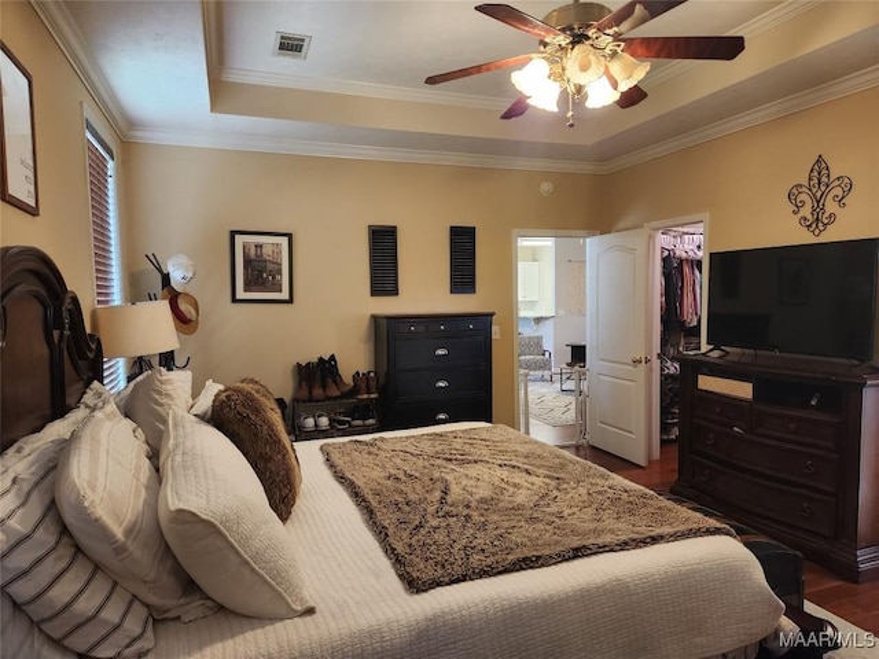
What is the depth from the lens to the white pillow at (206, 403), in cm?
225.8
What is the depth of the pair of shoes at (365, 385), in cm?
401.6
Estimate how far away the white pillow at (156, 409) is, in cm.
205.1
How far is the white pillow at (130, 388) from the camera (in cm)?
218.8
